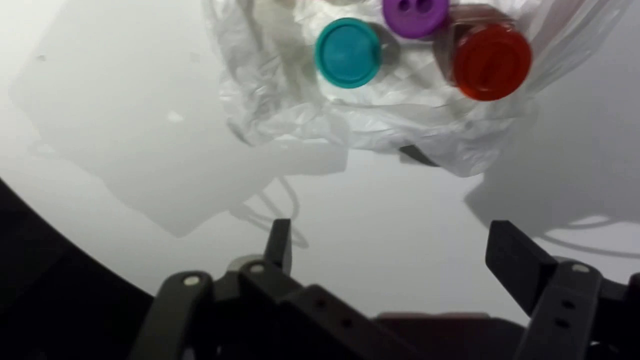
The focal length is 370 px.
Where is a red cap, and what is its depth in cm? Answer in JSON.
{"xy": [492, 61], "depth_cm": 22.8}
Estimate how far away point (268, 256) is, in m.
0.127
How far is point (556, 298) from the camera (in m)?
0.094
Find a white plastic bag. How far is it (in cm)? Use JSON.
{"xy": [405, 110], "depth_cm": 32.2}
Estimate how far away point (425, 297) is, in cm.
48.6
